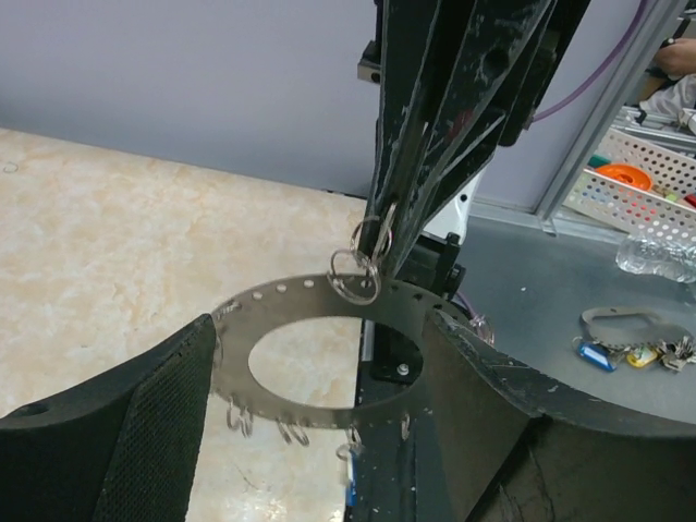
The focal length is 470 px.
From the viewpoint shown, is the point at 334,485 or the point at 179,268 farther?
the point at 179,268

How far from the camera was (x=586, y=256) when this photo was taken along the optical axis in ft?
2.55

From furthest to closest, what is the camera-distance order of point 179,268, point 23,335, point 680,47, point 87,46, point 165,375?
1. point 680,47
2. point 87,46
3. point 179,268
4. point 23,335
5. point 165,375

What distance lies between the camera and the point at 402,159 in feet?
0.53

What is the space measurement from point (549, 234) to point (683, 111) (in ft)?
2.31

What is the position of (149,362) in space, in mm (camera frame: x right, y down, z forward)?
(-44, 22, 101)

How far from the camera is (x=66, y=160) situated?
720 mm

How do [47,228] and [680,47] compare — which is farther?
[680,47]

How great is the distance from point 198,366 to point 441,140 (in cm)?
10.3

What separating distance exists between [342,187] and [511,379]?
0.78 meters

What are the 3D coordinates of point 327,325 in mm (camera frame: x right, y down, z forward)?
(-26, 80, 584)

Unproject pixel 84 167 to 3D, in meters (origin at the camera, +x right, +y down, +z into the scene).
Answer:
(-0.418, -0.149, 0.719)

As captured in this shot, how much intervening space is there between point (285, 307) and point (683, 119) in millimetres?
1377

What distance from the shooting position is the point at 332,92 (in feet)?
2.42

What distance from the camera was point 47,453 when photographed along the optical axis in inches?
2.37

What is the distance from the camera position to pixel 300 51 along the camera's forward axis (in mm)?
698

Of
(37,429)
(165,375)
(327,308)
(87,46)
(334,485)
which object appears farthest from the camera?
(87,46)

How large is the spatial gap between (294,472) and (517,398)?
41.7 cm

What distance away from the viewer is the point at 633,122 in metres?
1.19

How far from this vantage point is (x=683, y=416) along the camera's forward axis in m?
0.58

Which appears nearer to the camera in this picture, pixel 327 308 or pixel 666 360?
pixel 327 308

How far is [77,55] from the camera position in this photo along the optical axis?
2.372 ft

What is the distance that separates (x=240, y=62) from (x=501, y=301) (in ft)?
1.73
